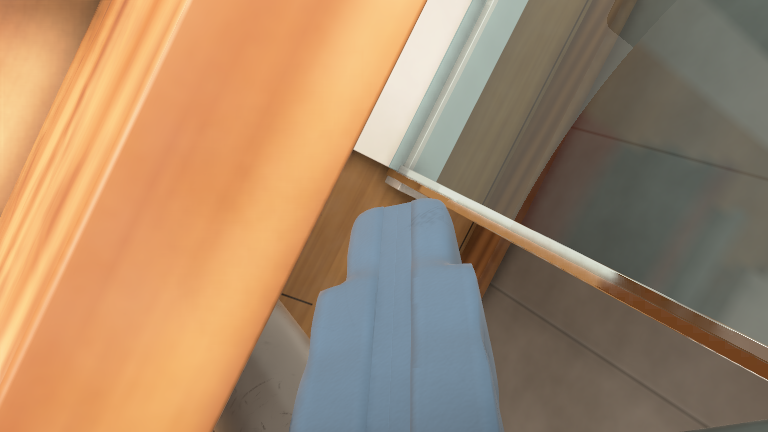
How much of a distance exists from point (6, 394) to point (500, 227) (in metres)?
0.927

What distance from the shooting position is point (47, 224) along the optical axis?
18.1cm

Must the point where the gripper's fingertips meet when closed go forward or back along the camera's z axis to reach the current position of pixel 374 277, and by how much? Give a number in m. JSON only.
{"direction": "back", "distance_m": 0.031}

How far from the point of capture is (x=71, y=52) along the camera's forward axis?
12.08 inches

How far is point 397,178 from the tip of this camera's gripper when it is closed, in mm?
1182

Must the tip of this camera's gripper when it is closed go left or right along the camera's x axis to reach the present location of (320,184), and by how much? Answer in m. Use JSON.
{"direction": "left", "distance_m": 0.020}

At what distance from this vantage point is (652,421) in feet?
3.438

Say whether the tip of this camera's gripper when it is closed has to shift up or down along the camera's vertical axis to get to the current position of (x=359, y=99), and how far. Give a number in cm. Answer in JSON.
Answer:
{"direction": "up", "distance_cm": 3.3}

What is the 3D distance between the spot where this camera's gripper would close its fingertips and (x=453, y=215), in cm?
132.6

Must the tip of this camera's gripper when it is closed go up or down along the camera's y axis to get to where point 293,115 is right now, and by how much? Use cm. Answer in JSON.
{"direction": "up", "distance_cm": 2.9}

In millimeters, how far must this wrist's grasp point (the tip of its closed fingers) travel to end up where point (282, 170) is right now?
34

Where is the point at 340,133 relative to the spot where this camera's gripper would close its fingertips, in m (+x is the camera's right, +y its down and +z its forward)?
(-0.016, -0.025, 0.013)

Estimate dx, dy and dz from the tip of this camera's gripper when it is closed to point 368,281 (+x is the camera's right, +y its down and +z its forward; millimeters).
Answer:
(-8, 5, -32)

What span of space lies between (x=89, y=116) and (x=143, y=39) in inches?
1.55

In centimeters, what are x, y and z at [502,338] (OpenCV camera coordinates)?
(23.0, 23.7, 136.1)

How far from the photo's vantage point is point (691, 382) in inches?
40.20

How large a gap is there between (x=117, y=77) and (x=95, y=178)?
4.0cm

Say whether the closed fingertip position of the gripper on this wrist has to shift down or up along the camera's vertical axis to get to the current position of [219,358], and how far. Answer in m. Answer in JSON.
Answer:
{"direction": "down", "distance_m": 0.028}

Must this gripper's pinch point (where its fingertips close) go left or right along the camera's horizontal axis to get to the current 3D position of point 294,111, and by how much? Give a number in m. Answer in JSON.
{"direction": "left", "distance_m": 0.026}

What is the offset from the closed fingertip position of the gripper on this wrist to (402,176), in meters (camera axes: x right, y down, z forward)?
(0.029, -0.080, 1.167)
